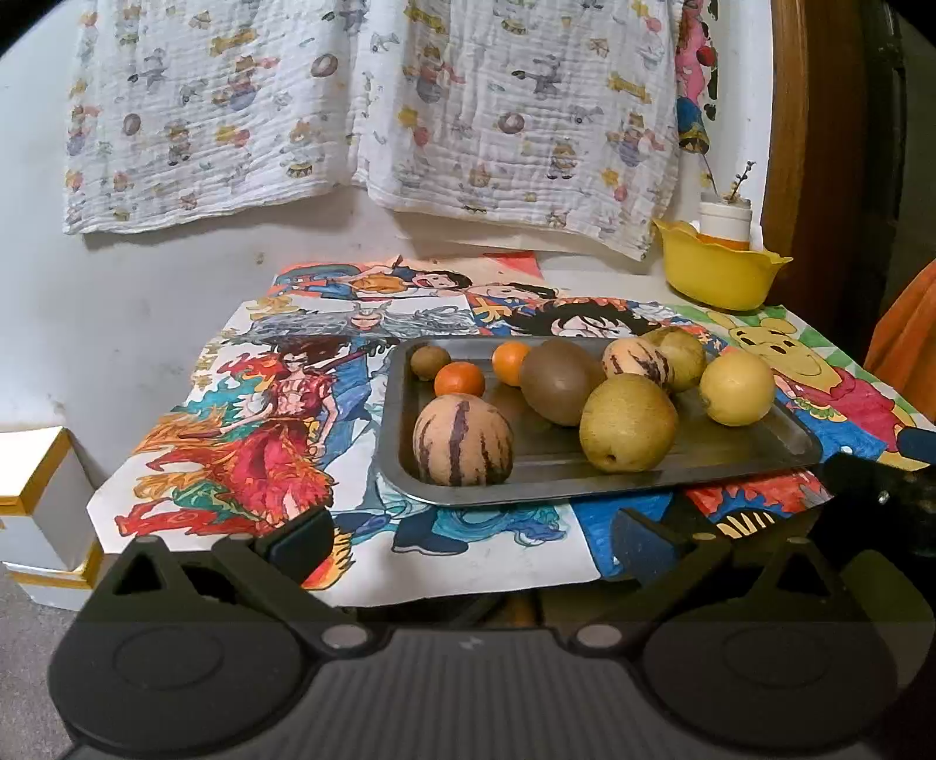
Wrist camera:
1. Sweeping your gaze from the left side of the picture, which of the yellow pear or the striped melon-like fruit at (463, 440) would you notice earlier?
the striped melon-like fruit
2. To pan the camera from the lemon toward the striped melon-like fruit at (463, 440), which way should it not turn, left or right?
right
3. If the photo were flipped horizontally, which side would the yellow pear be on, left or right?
left
